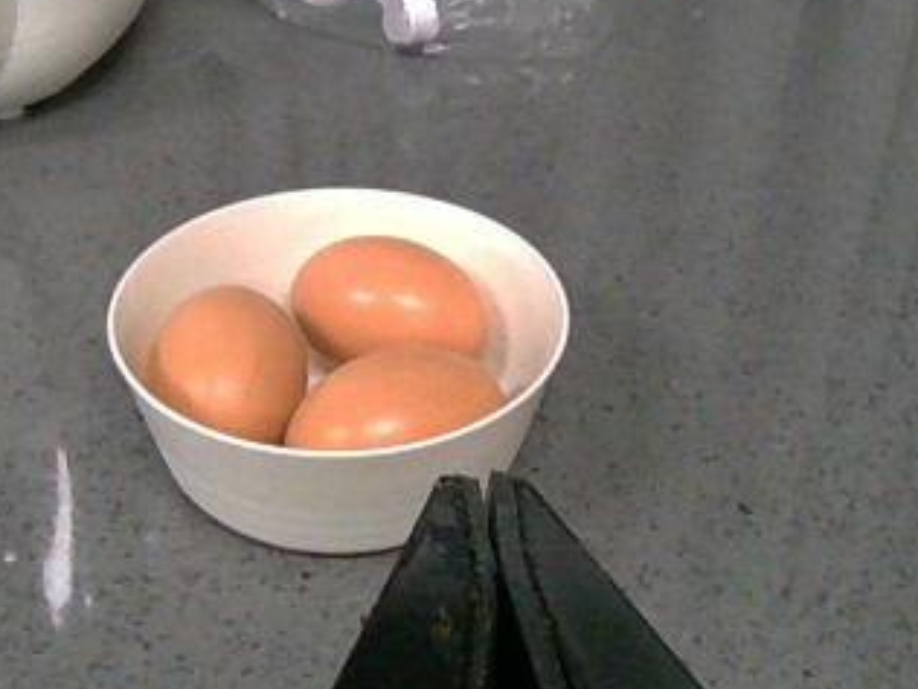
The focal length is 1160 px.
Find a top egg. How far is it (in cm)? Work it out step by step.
Pixel: (373, 292)
Opposite edges: (291, 301), (480, 293)
Apparent size = √((480 − 291)² + (301 − 293)²) = 189 px
Physical size ≈ 5.4 cm
Distance = focal length × physical size / apparent size = 1160 × 5.4 / 189 = 33.1 cm
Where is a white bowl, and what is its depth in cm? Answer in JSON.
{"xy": [303, 498], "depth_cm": 26.4}
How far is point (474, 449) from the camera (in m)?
0.265
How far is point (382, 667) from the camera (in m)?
0.075
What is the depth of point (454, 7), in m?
0.559
